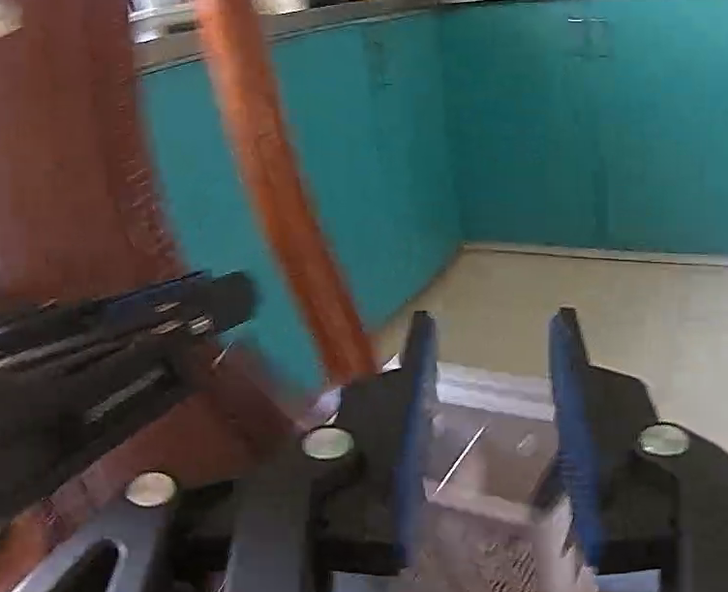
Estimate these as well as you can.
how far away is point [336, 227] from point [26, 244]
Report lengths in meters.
1.02 m.
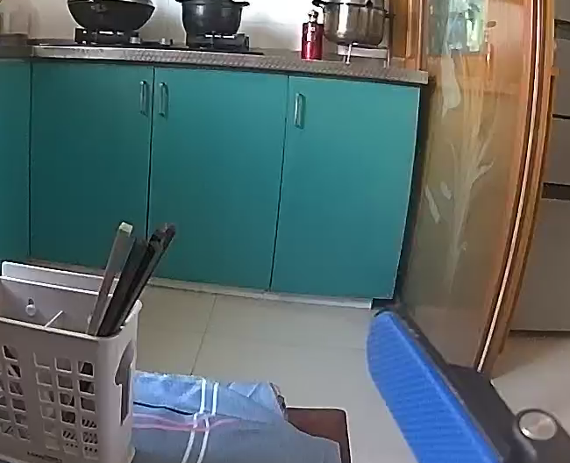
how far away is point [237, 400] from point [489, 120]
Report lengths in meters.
0.90 m.
